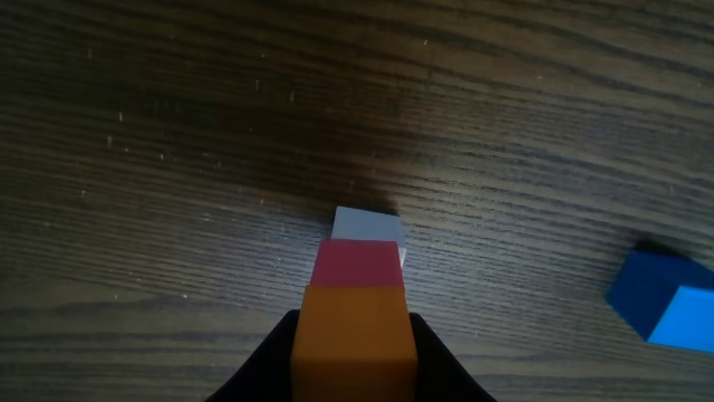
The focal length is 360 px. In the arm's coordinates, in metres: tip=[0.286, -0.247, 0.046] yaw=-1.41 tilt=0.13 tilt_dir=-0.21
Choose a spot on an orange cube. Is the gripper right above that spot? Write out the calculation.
Orange cube: at (351, 348)
Going straight down, the gripper lands at: (352, 241)
Offset right in the picture ≈ 0.001 m
Offset up in the picture ≈ 0.013 m (measured in the arm's xy plane; from this camera angle, the point appears below the landing spot)
Picture right, in the arm's axes = (cos(yaw), sin(yaw)) = (cos(-1.41), sin(-1.41)) = (0.160, -0.987)
Picture up, in the arm's axes = (-sin(yaw), cos(yaw)) = (0.987, 0.160)
Move = offset right × picture right + offset up × picture up = 0.001 × (0.160, -0.987) + 0.013 × (0.987, 0.160) = (0.013, 0.001) m
Goal = tip + move = (0.286, -0.247) + (0.013, 0.001) = (0.299, -0.246) m
Distance to move = √(0.013² + 0.001²) = 0.013 m
Lined up (within 0.02 m)? 0.013 < 0.02, so yes
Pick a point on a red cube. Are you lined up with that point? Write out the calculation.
Red cube: at (357, 262)
Going straight down, the gripper lands at: (352, 241)
Offset right in the picture ≈ 0.002 m
Offset up in the picture ≈ 0.015 m (measured in the arm's xy plane; from this camera angle, the point appears below the landing spot)
Picture right, in the arm's axes = (cos(yaw), sin(yaw)) = (cos(-1.41), sin(-1.41)) = (0.160, -0.987)
Picture up, in the arm's axes = (-sin(yaw), cos(yaw)) = (0.987, 0.160)
Move = offset right × picture right + offset up × picture up = 0.002 × (0.160, -0.987) + 0.015 × (0.987, 0.160) = (0.015, 0.000) m
Goal = tip + move = (0.286, -0.247) + (0.015, 0.000) = (0.301, -0.247) m
Distance to move = √(0.015² + 0.000²) = 0.015 m
Lined up (within 0.02 m)? 0.015 < 0.02, so yes
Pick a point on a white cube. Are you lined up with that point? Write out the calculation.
White cube: at (365, 223)
Going straight down, the gripper lands at: (352, 241)
Offset right in the picture ≈ 0.006 m
Offset up in the picture ≈ 0.012 m
Picture right, in the arm's axes = (cos(yaw), sin(yaw)) = (cos(-1.41), sin(-1.41)) = (0.160, -0.987)
Picture up, in the arm's axes = (-sin(yaw), cos(yaw)) = (0.987, 0.160)
Move = offset right × picture right + offset up × picture up = 0.006 × (0.160, -0.987) + 0.012 × (0.987, 0.160) = (0.013, -0.004) m
Goal = tip + move = (0.286, -0.247) + (0.013, -0.004) = (0.299, -0.251) m
Distance to move = √(0.013² + (-0.004)²) = 0.014 m
Lined up (within 0.02 m)? 0.014 < 0.02, so yes
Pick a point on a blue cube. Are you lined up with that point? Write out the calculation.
Blue cube: at (661, 296)
Going straight down, the gripper lands at: (352, 241)
Offset right in the picture ≈ 0.112 m
Offset up in the picture ≈ -0.011 m
Picture right, in the arm's axes = (cos(yaw), sin(yaw)) = (cos(-1.41), sin(-1.41)) = (0.160, -0.987)
Picture up, in the arm's axes = (-sin(yaw), cos(yaw)) = (0.987, 0.160)
Move = offset right × picture right + offset up × picture up = 0.112 × (0.160, -0.987) + (-0.011) × (0.987, 0.160) = (0.007, -0.112) m
Goal = tip + move = (0.286, -0.247) + (0.007, -0.112) = (0.293, -0.359) m
Distance to move = √(0.007² + (-0.112)²) = 0.112 m
Lined up (within 0.02 m)? 0.112 ≥ 0.02, so no
